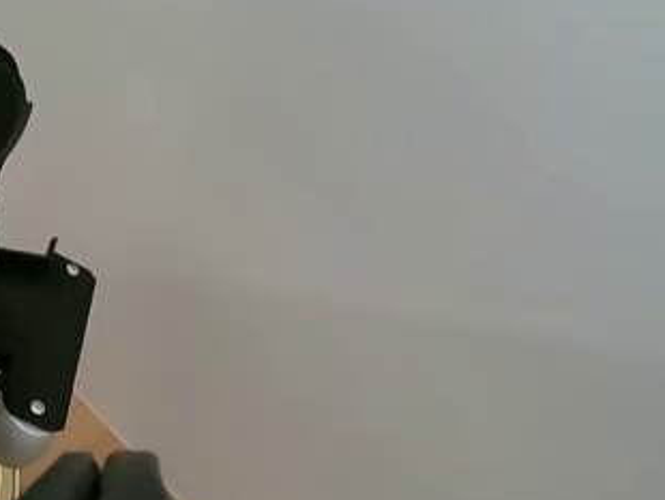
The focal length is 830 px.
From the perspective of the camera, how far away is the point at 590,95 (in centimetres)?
39.4

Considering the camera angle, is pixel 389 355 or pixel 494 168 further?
pixel 389 355

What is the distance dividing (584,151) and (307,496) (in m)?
0.29

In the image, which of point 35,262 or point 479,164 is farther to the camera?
point 479,164

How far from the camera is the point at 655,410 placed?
0.43 metres

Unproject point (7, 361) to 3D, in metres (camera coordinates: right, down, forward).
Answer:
(-0.140, 0.048, 0.343)

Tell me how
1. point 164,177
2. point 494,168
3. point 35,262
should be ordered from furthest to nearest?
point 164,177, point 494,168, point 35,262

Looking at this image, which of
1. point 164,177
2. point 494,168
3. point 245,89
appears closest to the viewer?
point 494,168

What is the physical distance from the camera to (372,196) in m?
0.46

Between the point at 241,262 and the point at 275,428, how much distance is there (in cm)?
11.6

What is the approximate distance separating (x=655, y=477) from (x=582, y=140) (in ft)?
0.58

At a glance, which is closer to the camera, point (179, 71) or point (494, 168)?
point (494, 168)

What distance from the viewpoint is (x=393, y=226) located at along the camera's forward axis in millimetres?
460

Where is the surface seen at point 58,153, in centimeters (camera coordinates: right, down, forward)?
(-18.9, -6.7, 55.4)

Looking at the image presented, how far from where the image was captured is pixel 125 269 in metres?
0.56

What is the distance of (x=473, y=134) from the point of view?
42.4 centimetres

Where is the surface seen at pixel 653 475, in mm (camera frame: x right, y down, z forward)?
(158, 113, 443)

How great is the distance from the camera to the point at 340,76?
0.45 meters

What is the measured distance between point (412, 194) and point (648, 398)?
0.15 metres

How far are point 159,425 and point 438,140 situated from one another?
0.31m

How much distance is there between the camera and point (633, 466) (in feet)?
1.46

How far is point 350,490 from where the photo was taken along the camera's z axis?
536 millimetres

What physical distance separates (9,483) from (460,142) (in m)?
0.32
